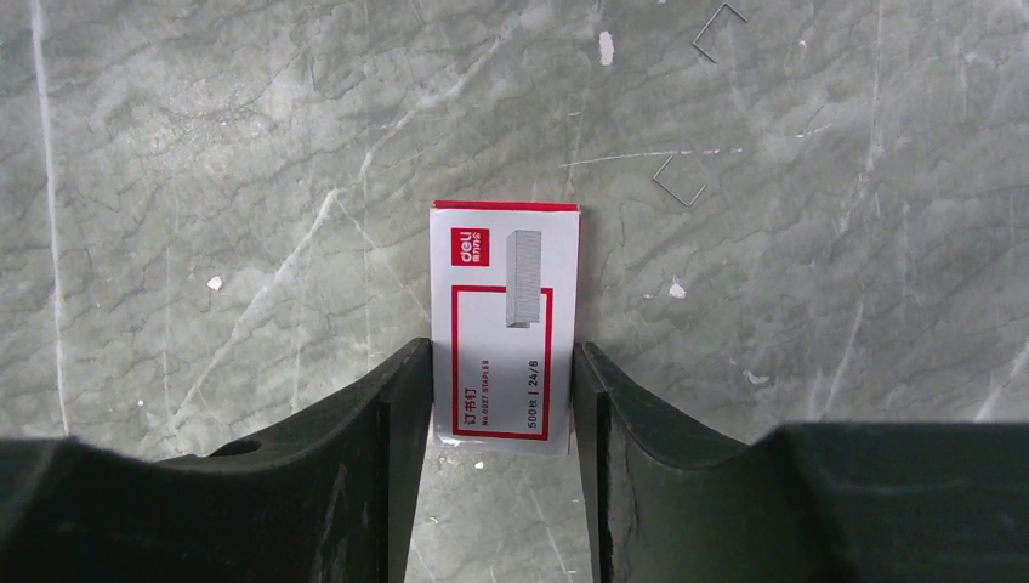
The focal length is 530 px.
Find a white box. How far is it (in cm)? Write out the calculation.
Position in the image: (501, 243)
Opposite edges: (500, 450), (505, 203)
Size in the image = √((505 - 500)² + (450 - 203)²) = 247 px
True size ≈ 6.8 cm
Distance from the camera = focal length · true size / size in the image = 530 · 6.8 / 247 = 14.6 cm
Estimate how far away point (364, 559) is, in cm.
7.6
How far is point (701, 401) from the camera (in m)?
0.153
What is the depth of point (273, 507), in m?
0.049
